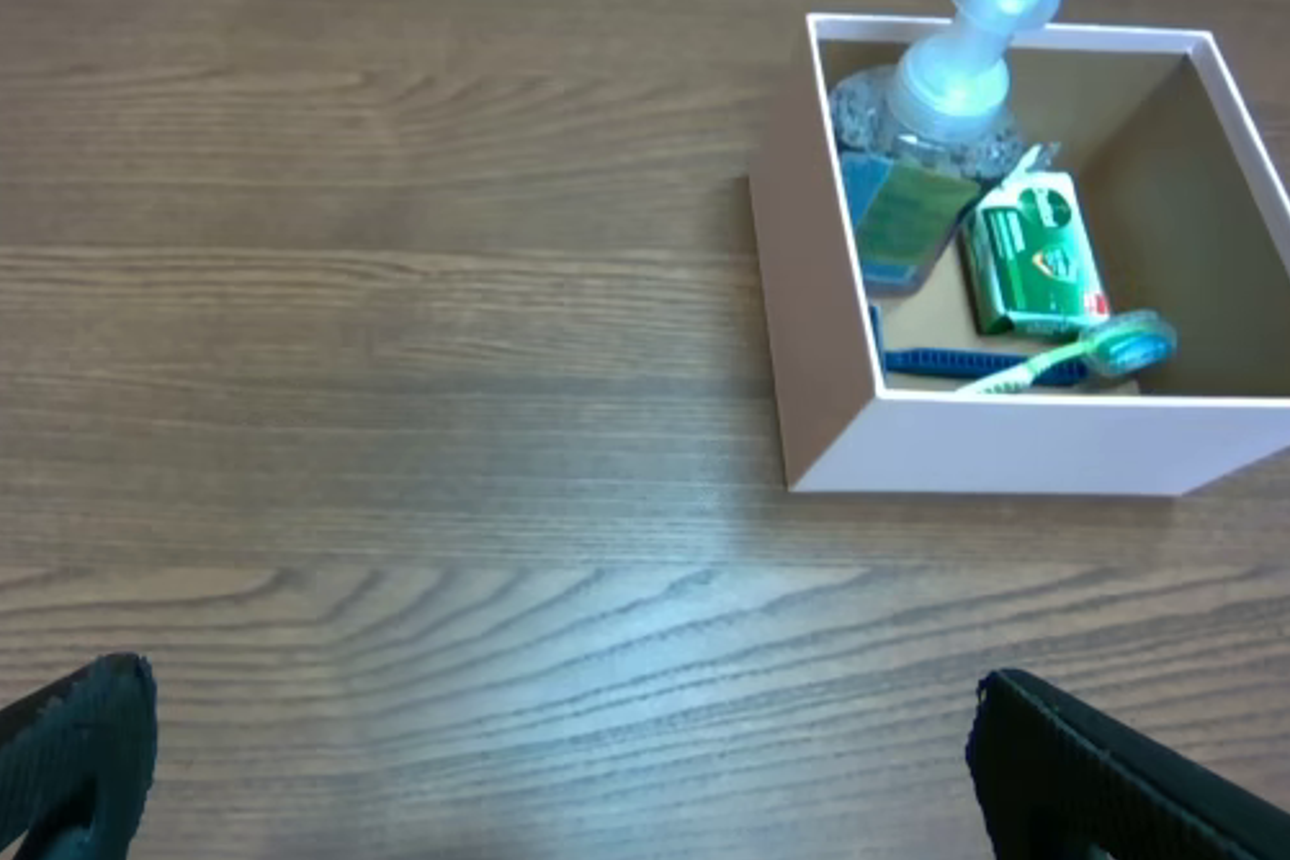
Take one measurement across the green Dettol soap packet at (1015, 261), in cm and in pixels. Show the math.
Physical span ≈ 6.0 cm
Edges: (968, 276), (1086, 240)
Apparent span = √((1086 − 968)² + (276 − 240)²) = 123 px
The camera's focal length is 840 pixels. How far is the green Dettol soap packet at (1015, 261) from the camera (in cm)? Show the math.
Depth = focal length × physical span / apparent span = 840 × 6.0 / 123 = 41.0 cm
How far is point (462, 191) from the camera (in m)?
0.44
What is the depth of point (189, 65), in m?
0.47
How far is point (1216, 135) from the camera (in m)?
0.36
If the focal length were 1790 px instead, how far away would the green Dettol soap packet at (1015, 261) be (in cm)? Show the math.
Depth = focal length × physical span / apparent span = 1790 × 6.0 / 123 = 87.3 cm
